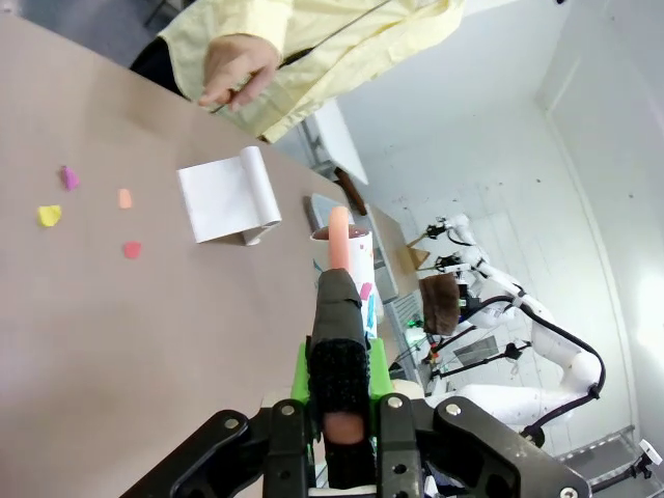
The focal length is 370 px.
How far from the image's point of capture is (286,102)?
30.80 inches

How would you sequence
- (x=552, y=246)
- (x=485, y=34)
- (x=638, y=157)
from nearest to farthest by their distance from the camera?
(x=638, y=157), (x=485, y=34), (x=552, y=246)

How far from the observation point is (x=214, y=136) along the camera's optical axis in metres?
0.57

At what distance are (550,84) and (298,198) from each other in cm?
345.0

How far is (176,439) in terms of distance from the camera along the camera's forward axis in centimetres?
30.9

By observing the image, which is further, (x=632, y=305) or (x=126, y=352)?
(x=632, y=305)

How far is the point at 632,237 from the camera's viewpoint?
248.2 cm

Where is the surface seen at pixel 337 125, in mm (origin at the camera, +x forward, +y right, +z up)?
(1771, -4, 713)

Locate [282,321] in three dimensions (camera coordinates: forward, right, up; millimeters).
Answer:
(585, -89, -84)

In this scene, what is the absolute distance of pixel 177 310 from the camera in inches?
14.88

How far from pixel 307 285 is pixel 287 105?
41.3 centimetres

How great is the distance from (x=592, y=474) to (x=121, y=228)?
4405 mm

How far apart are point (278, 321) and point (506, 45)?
10.276 feet

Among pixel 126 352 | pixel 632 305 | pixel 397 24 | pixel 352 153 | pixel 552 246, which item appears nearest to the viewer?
pixel 126 352

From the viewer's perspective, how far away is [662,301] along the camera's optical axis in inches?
85.45

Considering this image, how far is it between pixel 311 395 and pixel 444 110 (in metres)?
3.95

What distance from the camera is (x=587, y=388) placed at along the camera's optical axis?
0.82 metres

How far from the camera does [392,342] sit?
1194mm

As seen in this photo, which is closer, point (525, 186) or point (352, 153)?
point (352, 153)

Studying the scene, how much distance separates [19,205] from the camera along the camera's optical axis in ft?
0.73

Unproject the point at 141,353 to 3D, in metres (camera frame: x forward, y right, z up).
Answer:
(0.312, -0.184, -0.079)

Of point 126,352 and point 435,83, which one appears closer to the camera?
point 126,352

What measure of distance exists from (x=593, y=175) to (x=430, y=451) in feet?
12.29
